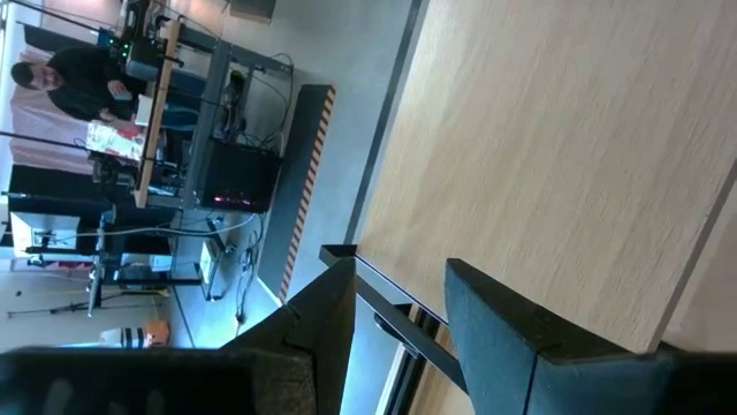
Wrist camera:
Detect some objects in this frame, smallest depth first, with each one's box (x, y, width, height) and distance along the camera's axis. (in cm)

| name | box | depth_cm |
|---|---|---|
| wooden desk | [358, 0, 379, 352] | 17.6 |
| wooden desk | [134, 21, 47, 188] | 229.2 |
| black computer tower | [200, 142, 81, 71] | 273.0 |

